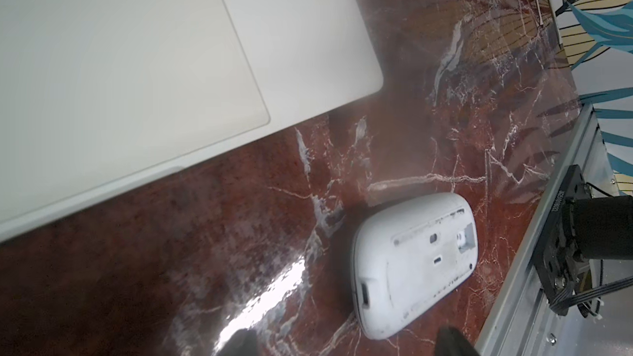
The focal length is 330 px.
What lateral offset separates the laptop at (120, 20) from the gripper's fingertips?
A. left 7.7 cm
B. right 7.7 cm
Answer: A. left 7.7 cm
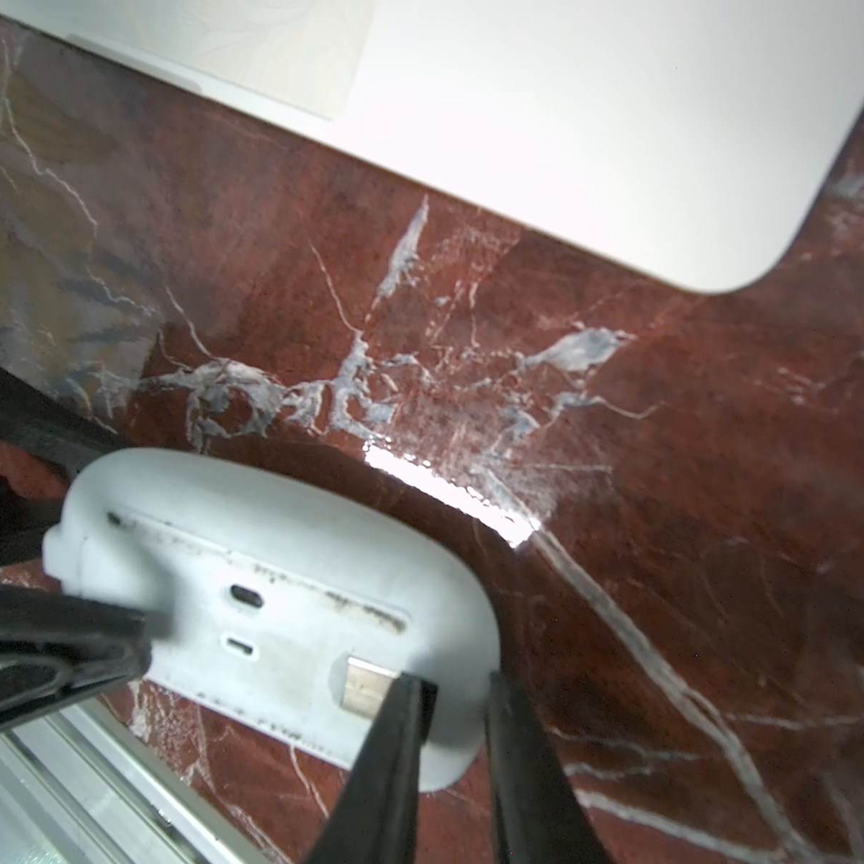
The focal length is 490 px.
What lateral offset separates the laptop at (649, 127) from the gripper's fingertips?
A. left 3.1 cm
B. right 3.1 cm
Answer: B. right 3.1 cm
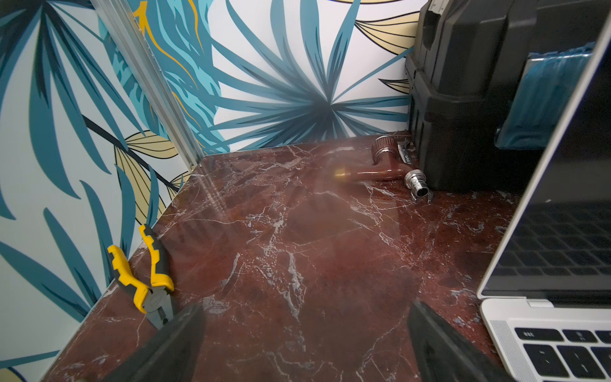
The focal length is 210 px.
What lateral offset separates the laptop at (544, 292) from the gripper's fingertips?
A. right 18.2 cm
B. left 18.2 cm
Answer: A. right 18.2 cm
